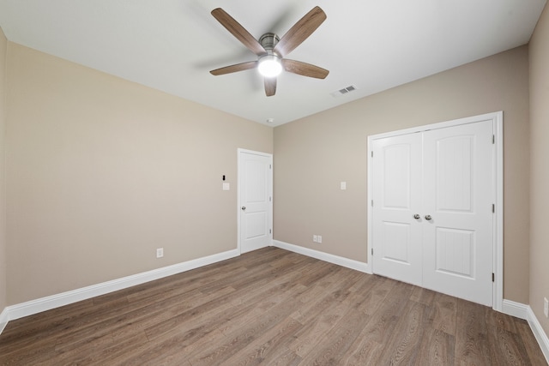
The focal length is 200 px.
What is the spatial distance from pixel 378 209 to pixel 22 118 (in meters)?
4.35

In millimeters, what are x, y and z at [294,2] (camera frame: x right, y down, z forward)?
(156, -1403, 1588)

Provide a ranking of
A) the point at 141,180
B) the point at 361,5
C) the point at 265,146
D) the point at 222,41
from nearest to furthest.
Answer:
the point at 361,5
the point at 222,41
the point at 141,180
the point at 265,146

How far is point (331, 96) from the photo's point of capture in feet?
10.4

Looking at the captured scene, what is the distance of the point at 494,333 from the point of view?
6.03ft

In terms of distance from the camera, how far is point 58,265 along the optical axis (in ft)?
7.36

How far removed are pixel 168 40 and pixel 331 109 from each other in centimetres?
262

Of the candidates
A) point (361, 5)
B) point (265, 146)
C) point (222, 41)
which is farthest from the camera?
point (265, 146)

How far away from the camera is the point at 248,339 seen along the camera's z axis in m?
1.78

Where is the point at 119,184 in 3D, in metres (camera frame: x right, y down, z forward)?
(-2.00, 0.02, 2.64)

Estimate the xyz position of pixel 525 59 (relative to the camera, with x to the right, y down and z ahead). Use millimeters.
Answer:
(2499, -1230, 2041)

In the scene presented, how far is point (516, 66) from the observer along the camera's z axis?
208 centimetres

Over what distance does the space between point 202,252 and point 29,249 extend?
1925mm

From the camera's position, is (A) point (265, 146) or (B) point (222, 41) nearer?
(B) point (222, 41)

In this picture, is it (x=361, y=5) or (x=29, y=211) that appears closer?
(x=361, y=5)

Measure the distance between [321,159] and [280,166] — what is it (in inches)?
41.7

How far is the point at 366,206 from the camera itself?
316cm

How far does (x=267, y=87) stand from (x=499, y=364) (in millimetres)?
3114

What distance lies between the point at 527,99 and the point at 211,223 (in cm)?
421

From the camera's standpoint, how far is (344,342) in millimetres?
1761

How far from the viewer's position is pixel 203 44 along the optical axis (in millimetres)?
2041

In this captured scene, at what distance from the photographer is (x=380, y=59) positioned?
2.27 metres

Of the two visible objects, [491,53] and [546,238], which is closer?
[546,238]
